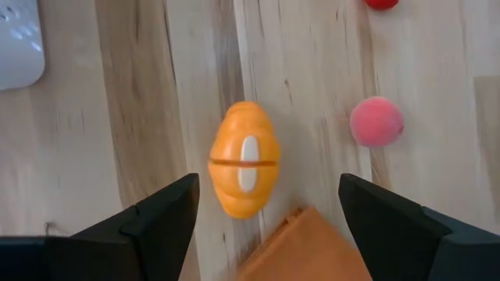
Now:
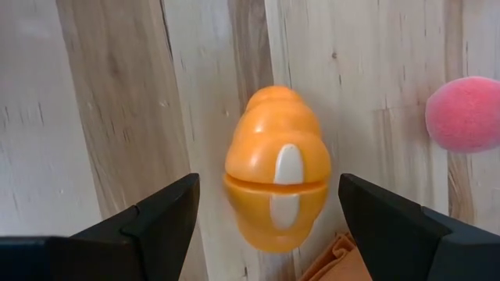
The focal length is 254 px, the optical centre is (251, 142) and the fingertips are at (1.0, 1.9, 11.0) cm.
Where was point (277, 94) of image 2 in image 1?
[245, 106]
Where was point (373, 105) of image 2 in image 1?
[314, 115]
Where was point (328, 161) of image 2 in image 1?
[278, 149]
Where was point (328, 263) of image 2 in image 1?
[282, 227]
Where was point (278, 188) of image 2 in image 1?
[243, 165]
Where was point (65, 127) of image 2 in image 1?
[98, 129]
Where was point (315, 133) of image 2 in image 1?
[268, 130]
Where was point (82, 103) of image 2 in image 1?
[112, 112]
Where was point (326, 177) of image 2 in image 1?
[277, 159]
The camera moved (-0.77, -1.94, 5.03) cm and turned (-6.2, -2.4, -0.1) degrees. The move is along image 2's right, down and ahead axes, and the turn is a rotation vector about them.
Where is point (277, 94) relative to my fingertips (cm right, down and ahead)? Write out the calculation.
Match in image 1: (245, 106)
Lens distortion: small
With the camera's turn undone = (245, 106) rotated by (6.2, 2.4, 0.1) degrees = (256, 77)
Disparity in x = 256 - 277 = -21 px
Pixels from centre = 256 - 251 = 5 px
Depth = (focal length × move right - pixels from centre × move ahead) / disparity = (254 × (-0.77) - 5 × 5.03) / (-21) = (-195.58 - 25.15) / (-21) = -220.73 / (-21) = 10.5 cm
Right of the camera = (x - centre x) × depth / focal length = (277 - 251) × 10.5 / 254 = 1.1 cm
Down from the camera = (y - centre y) × depth / focal length = (94 - 142) × 10.5 / 254 = -2.0 cm
From the fingertips = (right, down, depth) - fingertips = (1.1, -2.0, 10.5) - (1.0, 1.9, 11.0) = (0.1, -3.9, -0.5) cm
Between the fingers? no
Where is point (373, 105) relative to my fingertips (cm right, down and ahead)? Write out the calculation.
Match in image 1: (314, 115)
Lens distortion: small
With the camera's turn undone = (314, 115) rotated by (6.2, 2.4, 0.1) degrees = (327, 86)
Disparity in x = 327 - 373 = -46 px
Pixels from centre = 327 - 251 = 76 px
Depth = (focal length × move right - pixels from centre × move ahead) / disparity = (254 × (-0.77) - 76 × 5.03) / (-46) = (-195.58 - 382.28) / (-46) = -577.86 / (-46) = 12.6 cm
Right of the camera = (x - centre x) × depth / focal length = (373 - 251) × 12.6 / 254 = 6.1 cm
Down from the camera = (y - centre y) × depth / focal length = (105 - 142) × 12.6 / 254 = -1.8 cm
From the fingertips = (right, down, depth) - fingertips = (6.1, -1.8, 12.6) - (1.0, 1.9, 11.0) = (5.1, -3.7, 1.6) cm
Between the fingers? no
